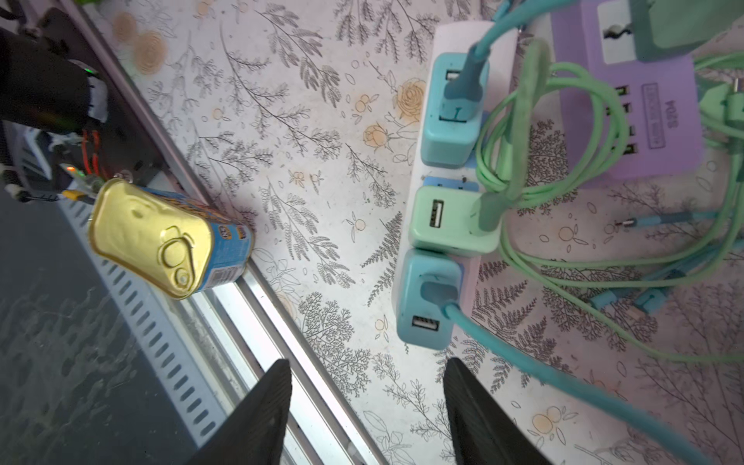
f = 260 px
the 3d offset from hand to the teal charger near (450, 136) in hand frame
Move 4.3 cm right, 6.6 cm up and 7.3 cm forward.
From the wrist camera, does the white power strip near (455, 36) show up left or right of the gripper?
It's right for the white power strip near (455, 36).
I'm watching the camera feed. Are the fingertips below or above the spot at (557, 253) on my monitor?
The fingertips appear below the spot at (557, 253) in the image.
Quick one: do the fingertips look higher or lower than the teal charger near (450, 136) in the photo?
In the photo, the fingertips appear lower than the teal charger near (450, 136).
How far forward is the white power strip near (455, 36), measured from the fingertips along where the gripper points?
About 13.7 cm.
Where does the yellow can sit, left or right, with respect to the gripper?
My answer: left.
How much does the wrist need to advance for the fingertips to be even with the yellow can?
The yellow can: 10.0 cm.
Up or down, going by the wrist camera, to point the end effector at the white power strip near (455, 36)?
Move the hand up.
